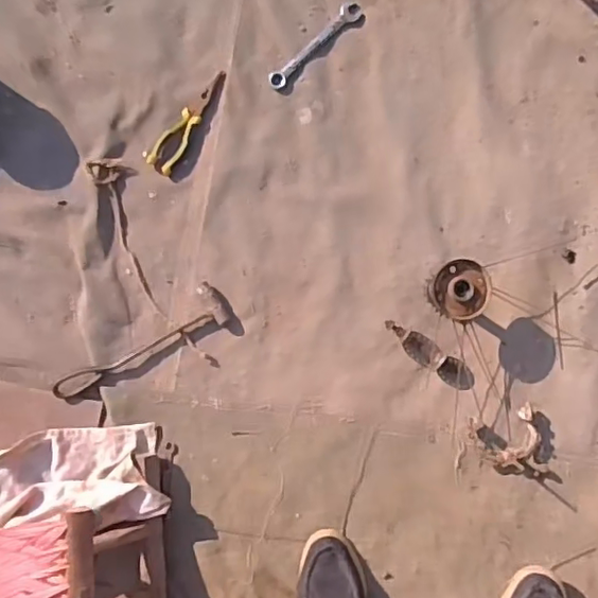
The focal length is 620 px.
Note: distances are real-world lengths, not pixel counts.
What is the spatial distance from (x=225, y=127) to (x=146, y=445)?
518 millimetres

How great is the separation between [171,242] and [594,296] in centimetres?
67.2

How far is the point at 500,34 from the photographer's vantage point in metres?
0.99

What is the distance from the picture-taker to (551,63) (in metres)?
0.99

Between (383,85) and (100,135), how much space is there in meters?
0.46

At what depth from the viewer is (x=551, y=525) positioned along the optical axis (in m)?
0.94

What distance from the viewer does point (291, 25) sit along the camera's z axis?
39.36 inches

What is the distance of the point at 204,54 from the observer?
99.4 cm

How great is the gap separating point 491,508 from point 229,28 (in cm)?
86.5

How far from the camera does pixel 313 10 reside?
1.00m

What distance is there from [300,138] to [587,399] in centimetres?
60.7

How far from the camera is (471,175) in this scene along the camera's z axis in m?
0.99

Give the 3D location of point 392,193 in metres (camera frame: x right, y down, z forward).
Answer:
(0.148, -0.167, 0.977)

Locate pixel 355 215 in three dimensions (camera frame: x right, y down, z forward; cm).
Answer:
(9.0, -13.2, 98.1)

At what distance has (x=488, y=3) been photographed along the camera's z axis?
3.275ft

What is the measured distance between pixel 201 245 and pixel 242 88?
0.26 metres

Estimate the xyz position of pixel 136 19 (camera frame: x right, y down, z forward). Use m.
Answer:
(-0.262, -0.450, 0.996)

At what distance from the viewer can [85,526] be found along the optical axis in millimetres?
682
